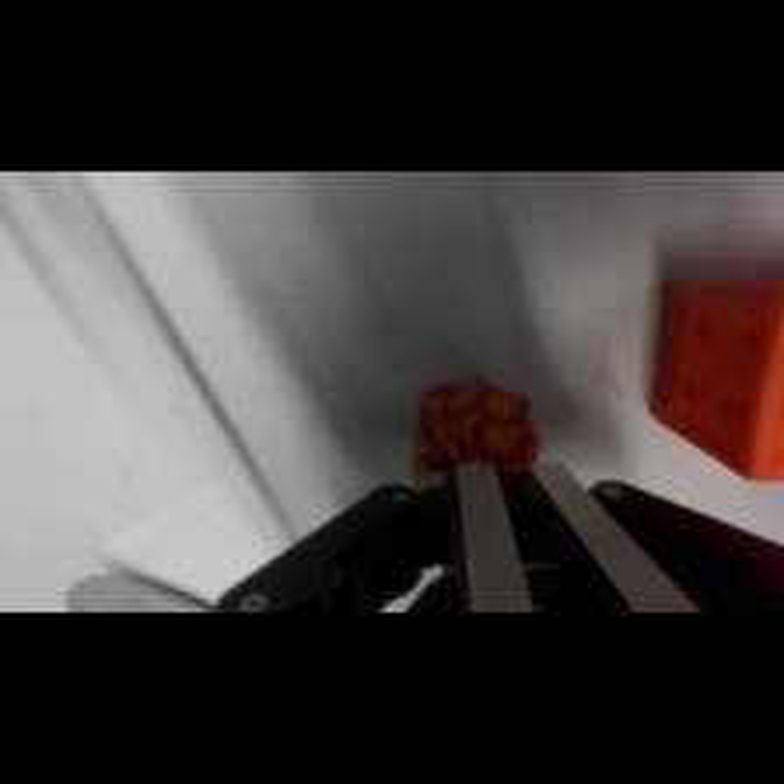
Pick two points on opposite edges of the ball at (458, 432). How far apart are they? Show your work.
True size ≈ 4.0 cm
Edges: (418, 432), (533, 432)
Apparent size = 533 - 418 = 115 px
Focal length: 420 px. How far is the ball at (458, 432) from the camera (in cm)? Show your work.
Depth = focal length · true size / apparent size = 420 · 4.0 / 115 = 14.6 cm
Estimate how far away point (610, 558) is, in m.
0.079
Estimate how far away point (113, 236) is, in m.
0.155
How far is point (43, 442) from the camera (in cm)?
18.1
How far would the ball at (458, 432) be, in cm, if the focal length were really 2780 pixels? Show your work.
Depth = focal length · true size / apparent size = 2780 · 4.0 / 115 = 96.7 cm
